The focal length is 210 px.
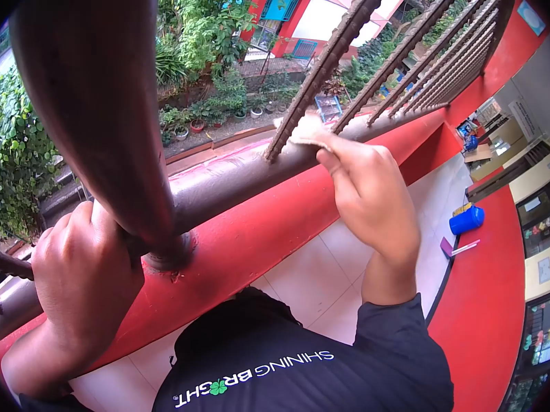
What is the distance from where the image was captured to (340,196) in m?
0.179

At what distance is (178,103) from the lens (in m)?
4.593

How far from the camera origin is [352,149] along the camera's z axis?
16.4cm

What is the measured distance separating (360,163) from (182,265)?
0.207 meters

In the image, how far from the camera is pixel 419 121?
68.0 centimetres

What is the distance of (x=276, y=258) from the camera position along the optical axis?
0.259 meters

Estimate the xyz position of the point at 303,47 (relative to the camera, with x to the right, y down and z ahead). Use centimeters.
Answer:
(118.2, -651.2, 680.9)

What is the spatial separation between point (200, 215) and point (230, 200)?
3.0 centimetres

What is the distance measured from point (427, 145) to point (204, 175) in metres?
1.530

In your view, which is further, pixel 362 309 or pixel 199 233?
pixel 362 309

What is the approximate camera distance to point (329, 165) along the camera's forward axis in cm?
19.5

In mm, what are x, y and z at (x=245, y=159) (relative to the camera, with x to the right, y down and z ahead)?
(-26, -42, 187)

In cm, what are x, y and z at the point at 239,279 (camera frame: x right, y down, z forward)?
(-4.0, 8.5, 23.2)

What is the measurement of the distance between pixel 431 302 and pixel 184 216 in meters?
2.828

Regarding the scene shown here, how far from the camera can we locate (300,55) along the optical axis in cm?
676.8

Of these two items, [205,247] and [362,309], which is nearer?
[205,247]

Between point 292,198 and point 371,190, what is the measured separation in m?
0.152

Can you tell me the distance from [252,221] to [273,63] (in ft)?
24.180

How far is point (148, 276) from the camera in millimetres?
196

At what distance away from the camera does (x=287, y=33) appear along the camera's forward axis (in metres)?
5.836
